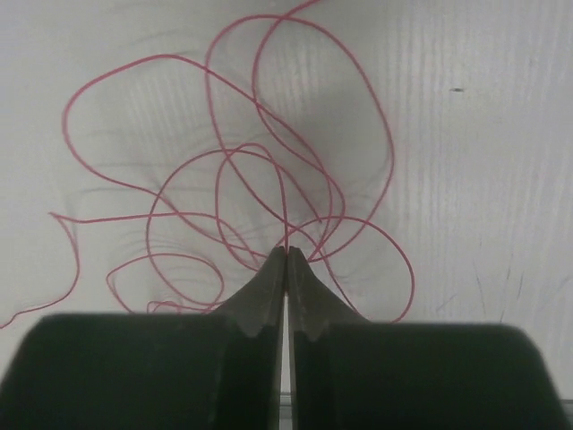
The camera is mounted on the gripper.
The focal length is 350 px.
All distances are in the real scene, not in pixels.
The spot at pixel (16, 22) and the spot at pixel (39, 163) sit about 6.8 cm from each other.
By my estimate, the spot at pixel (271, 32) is 14.8 cm from the camera.
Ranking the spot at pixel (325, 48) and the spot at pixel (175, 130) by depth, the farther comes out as the spot at pixel (175, 130).
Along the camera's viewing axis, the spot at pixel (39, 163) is 19.1 cm out.
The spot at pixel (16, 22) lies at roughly 16.3 cm from the camera.
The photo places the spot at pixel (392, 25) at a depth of 14.0 cm.
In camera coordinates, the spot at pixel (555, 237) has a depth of 16.4 cm.
